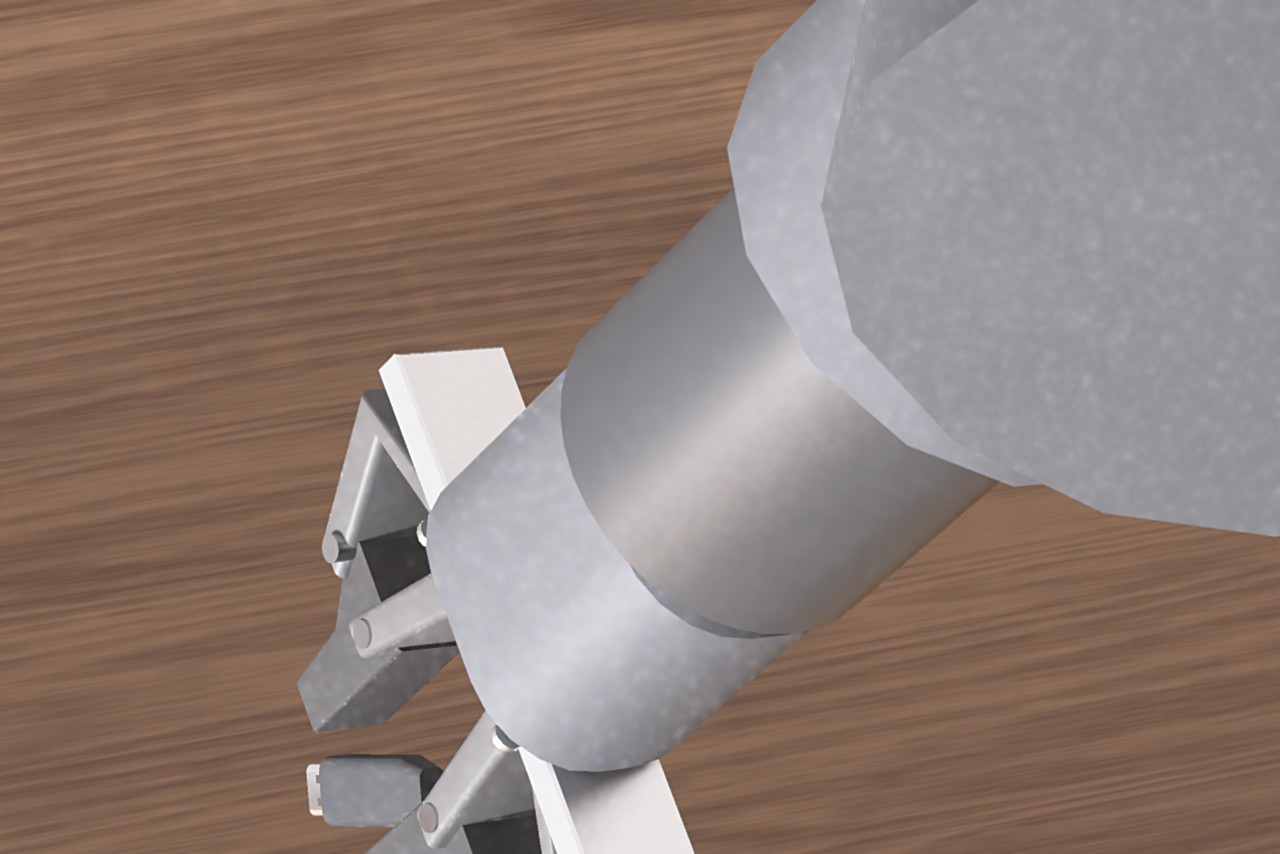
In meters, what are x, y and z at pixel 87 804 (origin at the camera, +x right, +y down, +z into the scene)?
(-0.216, 0.148, 2.194)

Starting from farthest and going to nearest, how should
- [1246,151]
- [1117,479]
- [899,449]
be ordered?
1. [899,449]
2. [1117,479]
3. [1246,151]

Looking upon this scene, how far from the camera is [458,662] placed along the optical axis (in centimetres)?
224.5

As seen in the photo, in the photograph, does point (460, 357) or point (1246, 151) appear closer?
point (1246, 151)

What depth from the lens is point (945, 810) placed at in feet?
7.20

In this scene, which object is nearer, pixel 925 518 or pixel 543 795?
pixel 925 518

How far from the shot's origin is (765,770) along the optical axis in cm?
220.7

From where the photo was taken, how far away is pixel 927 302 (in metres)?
0.69

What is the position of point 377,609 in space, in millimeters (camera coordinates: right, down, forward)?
(-41, 28, 867)

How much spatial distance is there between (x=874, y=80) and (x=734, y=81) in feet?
5.94

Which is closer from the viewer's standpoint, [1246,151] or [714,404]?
[1246,151]

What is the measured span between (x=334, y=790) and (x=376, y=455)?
0.193ft

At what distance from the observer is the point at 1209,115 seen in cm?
66.3

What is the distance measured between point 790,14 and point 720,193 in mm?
119

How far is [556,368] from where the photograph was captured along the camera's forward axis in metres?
2.36

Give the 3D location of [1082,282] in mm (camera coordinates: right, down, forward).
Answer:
(54, -18, 687)

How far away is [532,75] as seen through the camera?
2.48 metres

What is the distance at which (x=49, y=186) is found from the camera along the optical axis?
243.0cm

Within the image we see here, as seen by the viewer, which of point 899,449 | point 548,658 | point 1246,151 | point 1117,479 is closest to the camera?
point 1246,151

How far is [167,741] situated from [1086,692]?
0.36m

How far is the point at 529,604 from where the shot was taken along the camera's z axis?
818mm

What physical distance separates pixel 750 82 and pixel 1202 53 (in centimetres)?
11.4

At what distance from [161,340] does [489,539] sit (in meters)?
1.55
